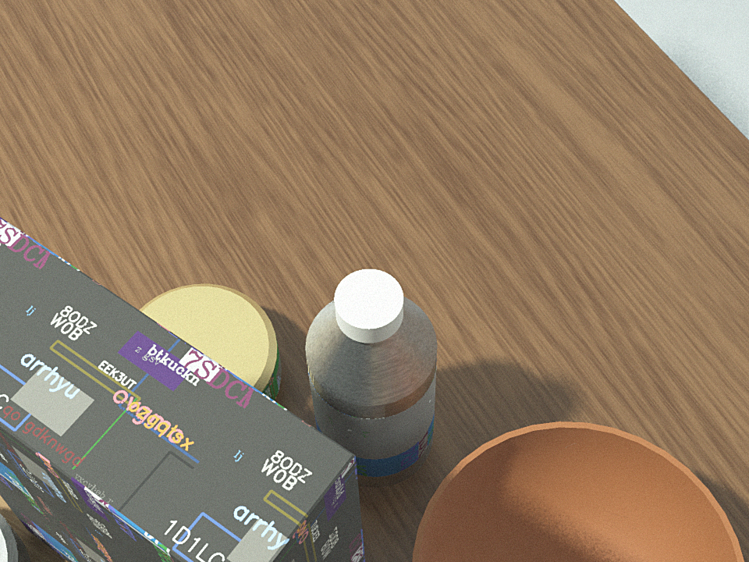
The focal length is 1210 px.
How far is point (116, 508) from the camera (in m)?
0.403
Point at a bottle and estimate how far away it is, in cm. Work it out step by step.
Pixel: (374, 377)
Edges: (309, 376), (435, 380)
Span in pixels = √((435 − 309)² + (380 − 376)²) = 126 px
Actual span ≈ 5.9 cm
Depth = focal length × actual span ÷ span in pixels = 1210 × 5.9 ÷ 126 = 56.7 cm
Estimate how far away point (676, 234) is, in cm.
71.1
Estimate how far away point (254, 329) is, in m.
0.644
